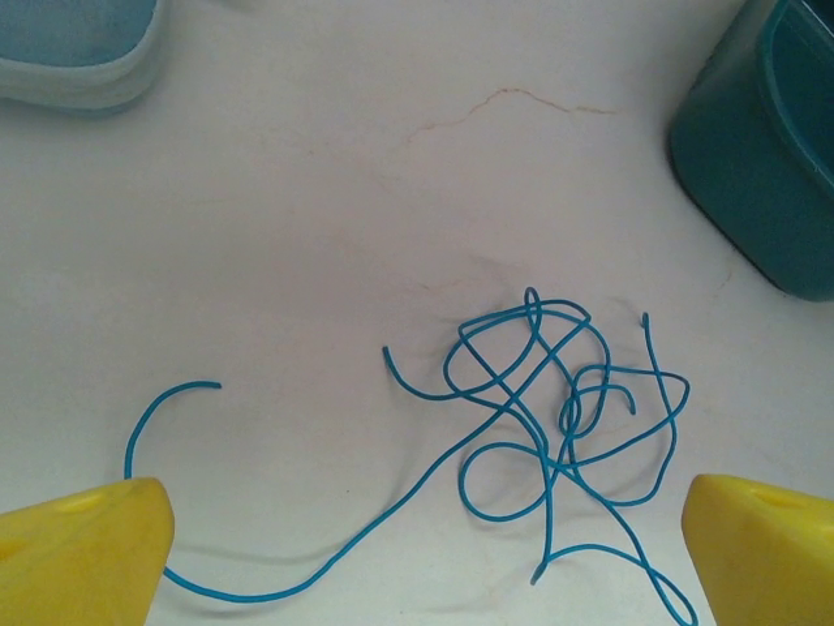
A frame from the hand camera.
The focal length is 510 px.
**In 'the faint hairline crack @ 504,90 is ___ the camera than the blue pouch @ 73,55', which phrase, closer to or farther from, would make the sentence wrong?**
Closer to.

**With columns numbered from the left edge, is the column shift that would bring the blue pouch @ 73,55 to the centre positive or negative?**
Positive.

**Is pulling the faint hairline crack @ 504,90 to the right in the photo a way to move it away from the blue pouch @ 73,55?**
Yes.

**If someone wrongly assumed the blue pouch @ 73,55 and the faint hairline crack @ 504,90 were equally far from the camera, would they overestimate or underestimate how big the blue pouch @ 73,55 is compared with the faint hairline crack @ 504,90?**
Overestimate.

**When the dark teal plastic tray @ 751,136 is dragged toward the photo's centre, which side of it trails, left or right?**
Right.

